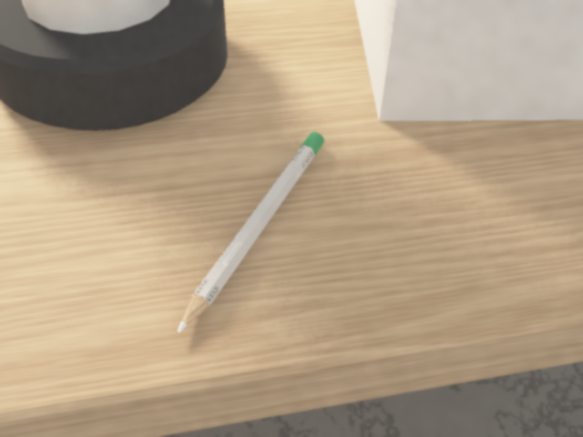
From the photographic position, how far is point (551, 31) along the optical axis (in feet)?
0.814

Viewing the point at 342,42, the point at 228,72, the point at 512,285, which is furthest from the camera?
the point at 342,42

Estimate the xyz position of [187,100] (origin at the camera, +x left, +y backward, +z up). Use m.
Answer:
(0.045, -0.274, 0.051)

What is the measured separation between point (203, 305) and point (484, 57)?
0.150 metres

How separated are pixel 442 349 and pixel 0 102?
8.48 inches

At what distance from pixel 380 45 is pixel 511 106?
63mm

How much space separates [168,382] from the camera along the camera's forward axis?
189 millimetres

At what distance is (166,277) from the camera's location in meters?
0.216

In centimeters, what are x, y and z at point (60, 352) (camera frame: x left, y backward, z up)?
(7.1, -19.6, -4.1)

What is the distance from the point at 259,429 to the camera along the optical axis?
3.258 feet

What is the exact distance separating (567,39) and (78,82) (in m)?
0.193

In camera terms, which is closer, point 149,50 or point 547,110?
point 149,50

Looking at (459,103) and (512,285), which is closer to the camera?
(512,285)

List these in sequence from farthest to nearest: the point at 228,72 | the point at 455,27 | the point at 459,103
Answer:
1. the point at 228,72
2. the point at 459,103
3. the point at 455,27

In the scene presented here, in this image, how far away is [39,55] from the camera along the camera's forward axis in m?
0.245

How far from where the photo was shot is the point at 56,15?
0.253m

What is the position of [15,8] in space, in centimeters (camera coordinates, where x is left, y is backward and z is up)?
(11.7, -26.9, 8.9)

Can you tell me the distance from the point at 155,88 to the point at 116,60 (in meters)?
0.020

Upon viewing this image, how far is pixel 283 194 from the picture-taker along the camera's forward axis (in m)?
0.238

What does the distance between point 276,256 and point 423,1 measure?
0.360ft

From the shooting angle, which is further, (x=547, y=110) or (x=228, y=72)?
(x=228, y=72)

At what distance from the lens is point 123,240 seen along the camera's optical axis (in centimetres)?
22.7

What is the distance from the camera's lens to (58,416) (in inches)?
7.31
